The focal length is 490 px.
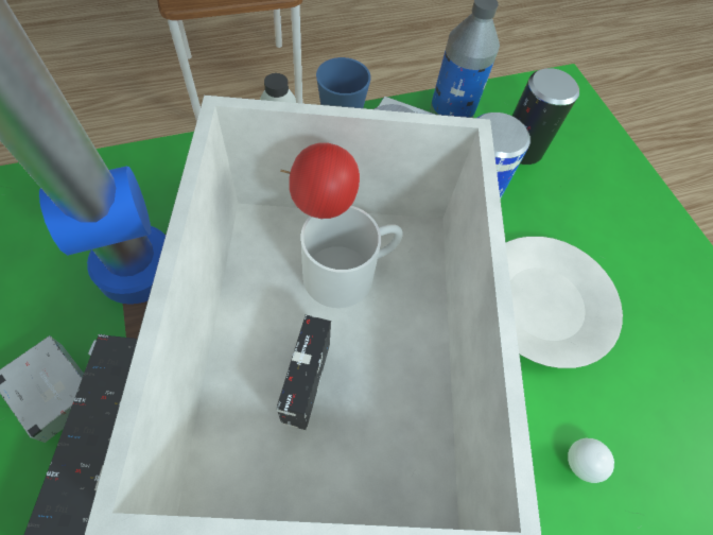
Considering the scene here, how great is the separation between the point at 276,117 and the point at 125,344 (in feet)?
0.90

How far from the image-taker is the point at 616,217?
0.69 m

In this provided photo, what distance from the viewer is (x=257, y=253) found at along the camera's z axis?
2.017 ft

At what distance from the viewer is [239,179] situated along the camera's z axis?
1.988ft

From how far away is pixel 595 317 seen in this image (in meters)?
0.60

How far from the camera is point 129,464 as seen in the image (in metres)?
0.35

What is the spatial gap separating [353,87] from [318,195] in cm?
29.0

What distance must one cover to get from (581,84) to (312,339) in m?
0.65

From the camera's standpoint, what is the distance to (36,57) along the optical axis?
32.3 centimetres

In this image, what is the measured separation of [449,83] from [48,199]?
1.676 feet

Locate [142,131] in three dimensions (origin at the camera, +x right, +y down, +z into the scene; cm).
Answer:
(-79.2, -50.5, 182.5)

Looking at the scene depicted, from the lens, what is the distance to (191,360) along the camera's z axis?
48.2 centimetres

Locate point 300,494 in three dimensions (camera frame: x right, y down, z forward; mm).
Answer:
(-55, 224, 487)

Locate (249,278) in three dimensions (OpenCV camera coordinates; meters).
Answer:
(-0.129, 0.014, 0.597)

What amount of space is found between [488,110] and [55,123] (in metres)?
0.61

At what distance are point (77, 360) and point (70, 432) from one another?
0.388ft

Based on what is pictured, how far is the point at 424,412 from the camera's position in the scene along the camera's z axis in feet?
1.75

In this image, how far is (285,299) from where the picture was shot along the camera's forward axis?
23.10 inches
